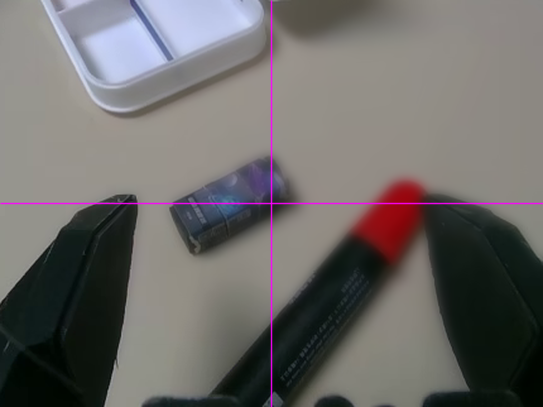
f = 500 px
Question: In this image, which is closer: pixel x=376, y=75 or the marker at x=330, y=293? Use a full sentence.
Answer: Of pixel x=376, y=75 and the marker at x=330, y=293, the lower depth value goes to the marker at x=330, y=293.

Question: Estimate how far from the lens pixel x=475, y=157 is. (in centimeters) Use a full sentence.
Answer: The photo places pixel x=475, y=157 at a depth of 19.4 cm.

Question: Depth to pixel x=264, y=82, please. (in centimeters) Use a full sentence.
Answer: In this image, the depth of pixel x=264, y=82 is roughly 21.1 cm.

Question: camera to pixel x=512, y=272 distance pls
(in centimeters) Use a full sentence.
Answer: The camera sees pixel x=512, y=272 at a depth of 8.7 cm.

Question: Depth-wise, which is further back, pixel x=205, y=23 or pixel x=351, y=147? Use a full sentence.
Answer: Checking pixel x=205, y=23 against pixel x=351, y=147, the farther from the camera turns out to be pixel x=205, y=23.

